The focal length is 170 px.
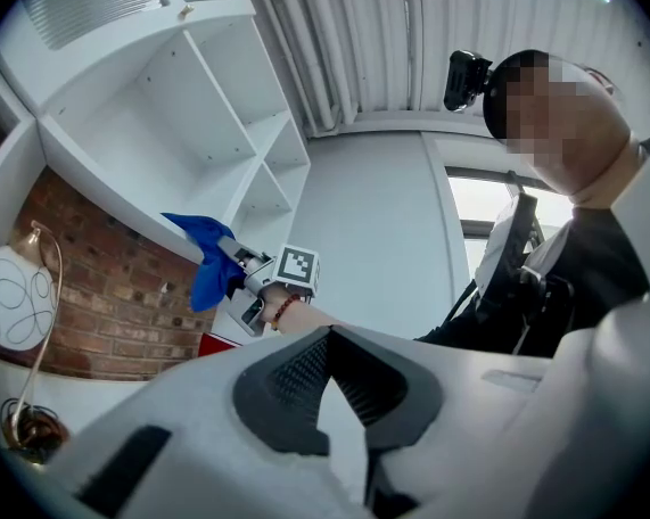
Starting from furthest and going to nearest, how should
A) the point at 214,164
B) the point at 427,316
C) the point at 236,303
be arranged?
the point at 427,316
the point at 214,164
the point at 236,303

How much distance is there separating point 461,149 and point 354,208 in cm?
124.8

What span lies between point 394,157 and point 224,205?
1.29 m

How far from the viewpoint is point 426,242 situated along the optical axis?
2.833 feet

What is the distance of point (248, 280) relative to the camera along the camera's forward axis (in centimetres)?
25.4

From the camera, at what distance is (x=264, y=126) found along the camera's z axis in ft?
1.75

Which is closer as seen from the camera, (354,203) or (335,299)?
(335,299)

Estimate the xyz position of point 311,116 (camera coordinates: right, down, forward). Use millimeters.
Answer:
(-109, -1106, 1078)

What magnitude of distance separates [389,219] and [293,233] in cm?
61.1

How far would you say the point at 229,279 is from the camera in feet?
0.91

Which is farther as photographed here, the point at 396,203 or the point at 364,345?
the point at 396,203

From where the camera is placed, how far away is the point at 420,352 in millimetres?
73

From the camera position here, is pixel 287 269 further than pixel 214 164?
No

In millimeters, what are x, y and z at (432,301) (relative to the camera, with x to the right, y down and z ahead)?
(517, 210, 754)

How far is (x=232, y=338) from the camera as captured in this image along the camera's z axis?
1.915ft

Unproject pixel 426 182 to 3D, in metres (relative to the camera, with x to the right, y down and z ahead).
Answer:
(0.694, -0.514, 1.003)

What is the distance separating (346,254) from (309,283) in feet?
2.32

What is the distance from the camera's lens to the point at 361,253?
935 millimetres

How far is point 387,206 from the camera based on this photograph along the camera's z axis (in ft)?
3.30

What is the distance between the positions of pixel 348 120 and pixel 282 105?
2.526 ft

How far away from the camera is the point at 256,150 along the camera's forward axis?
0.44 m

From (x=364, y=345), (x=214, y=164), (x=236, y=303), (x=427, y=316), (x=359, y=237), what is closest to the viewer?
(x=364, y=345)

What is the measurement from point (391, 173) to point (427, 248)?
619mm
